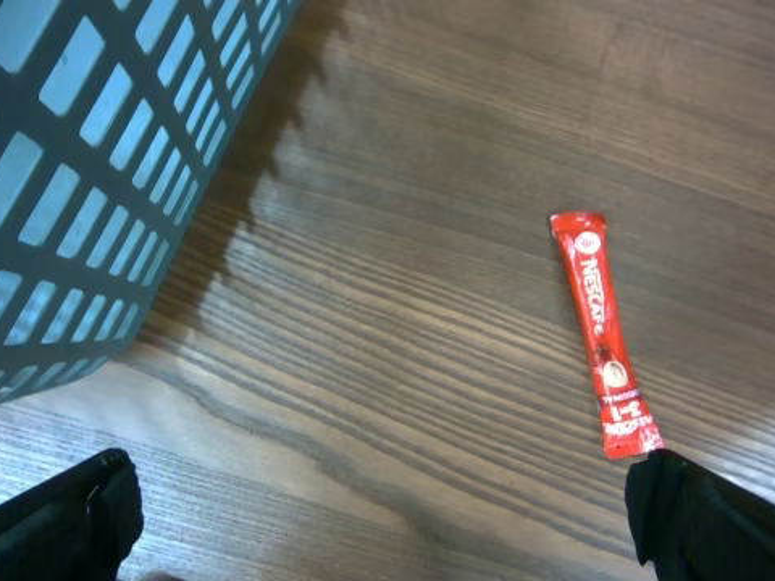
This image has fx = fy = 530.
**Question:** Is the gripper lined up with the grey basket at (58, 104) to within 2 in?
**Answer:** No.

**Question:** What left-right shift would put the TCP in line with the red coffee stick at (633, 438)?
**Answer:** Right by 5.7 in.

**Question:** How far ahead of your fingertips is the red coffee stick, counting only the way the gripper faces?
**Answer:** Around 6.8 in.

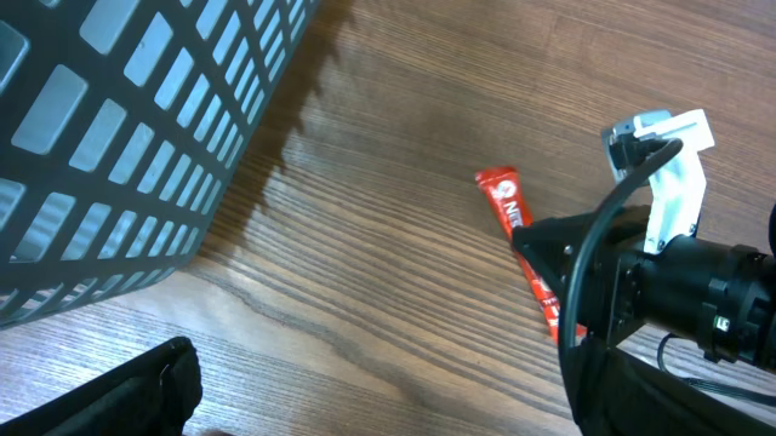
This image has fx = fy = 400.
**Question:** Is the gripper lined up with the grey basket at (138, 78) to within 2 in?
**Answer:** No.

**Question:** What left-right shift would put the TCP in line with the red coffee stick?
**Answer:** Right by 3.6 in.

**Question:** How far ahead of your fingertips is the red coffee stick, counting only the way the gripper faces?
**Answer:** Around 9.4 in.

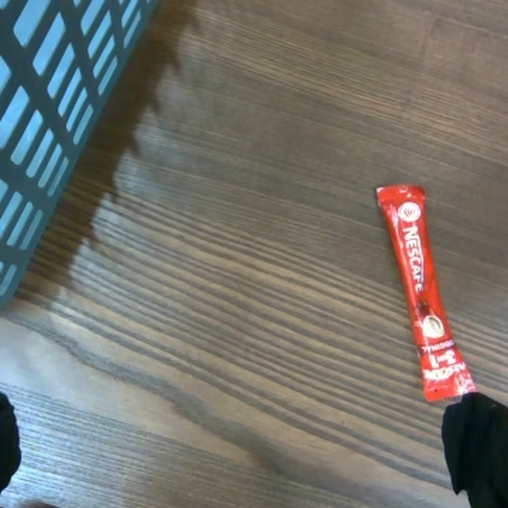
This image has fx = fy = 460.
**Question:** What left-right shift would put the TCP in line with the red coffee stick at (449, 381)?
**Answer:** Right by 5.7 in.

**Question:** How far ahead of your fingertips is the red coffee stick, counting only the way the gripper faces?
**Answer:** Around 6.9 in.

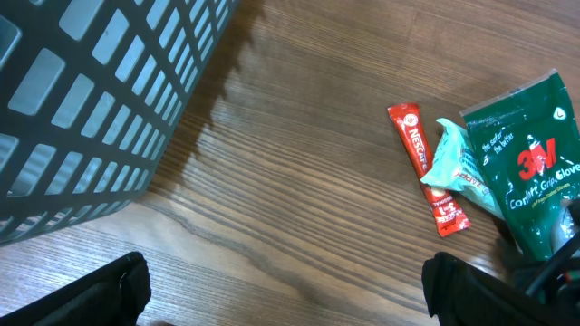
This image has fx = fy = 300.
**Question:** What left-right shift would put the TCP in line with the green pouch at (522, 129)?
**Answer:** Right by 9.3 in.

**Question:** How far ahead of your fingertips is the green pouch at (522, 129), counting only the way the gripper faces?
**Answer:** Around 8.4 in.

